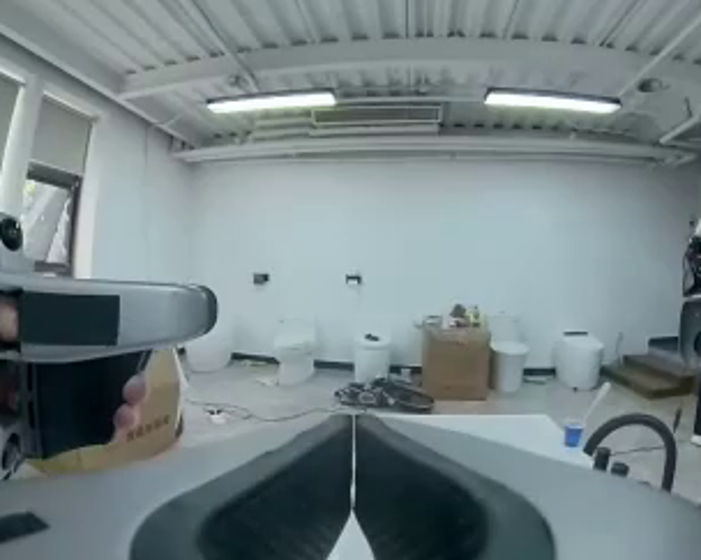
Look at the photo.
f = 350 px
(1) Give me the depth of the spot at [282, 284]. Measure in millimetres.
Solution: 4020 millimetres
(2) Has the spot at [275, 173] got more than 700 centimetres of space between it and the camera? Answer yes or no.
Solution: No
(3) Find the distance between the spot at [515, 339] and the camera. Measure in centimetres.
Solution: 349.2 centimetres
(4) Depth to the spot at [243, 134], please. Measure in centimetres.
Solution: 395.5 centimetres
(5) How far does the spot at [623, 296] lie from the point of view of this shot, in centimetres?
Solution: 337.7 centimetres
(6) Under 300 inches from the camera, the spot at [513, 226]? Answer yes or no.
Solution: Yes
